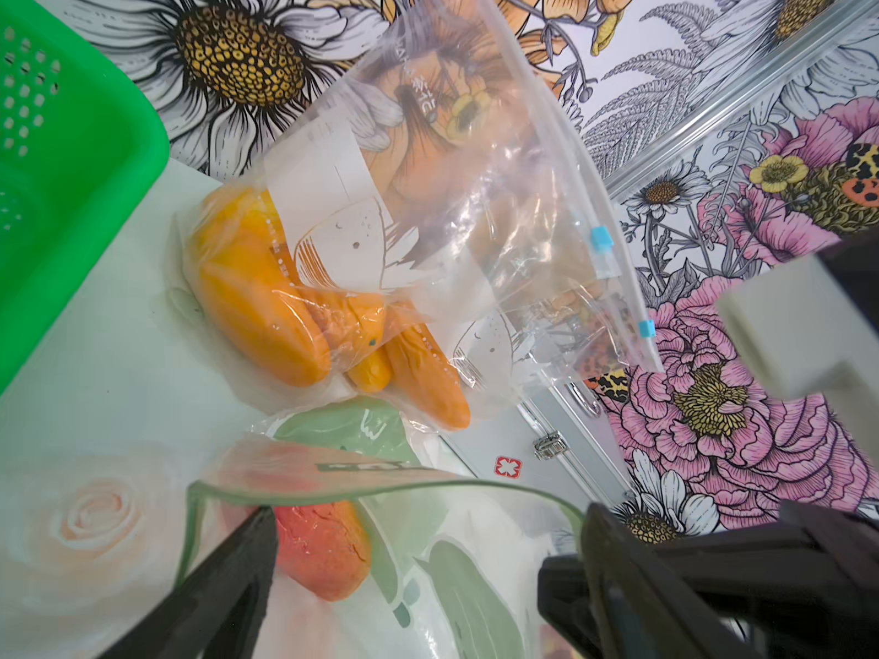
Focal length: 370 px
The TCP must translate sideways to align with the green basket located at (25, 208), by 275 millimetres left.
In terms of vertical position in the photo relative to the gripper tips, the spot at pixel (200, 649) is further down.
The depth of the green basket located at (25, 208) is 249 millimetres.
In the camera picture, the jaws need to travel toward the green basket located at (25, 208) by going up.
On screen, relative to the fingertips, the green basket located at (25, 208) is higher.
